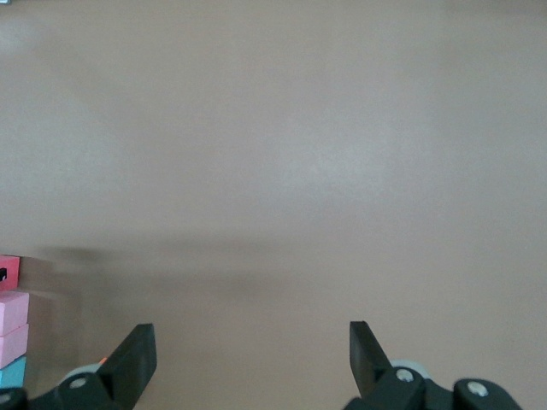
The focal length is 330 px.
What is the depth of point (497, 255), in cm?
63.8
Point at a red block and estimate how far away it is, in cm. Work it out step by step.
Pixel: (9, 272)
Opposite edges: (10, 255), (10, 289)
Apparent size = 289 - 255 = 34 px
True size ≈ 6.8 cm
Depth = focal length * true size / apparent size = 330 * 6.8 / 34 = 66.0 cm
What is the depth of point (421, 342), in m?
0.650
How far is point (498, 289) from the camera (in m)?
0.641
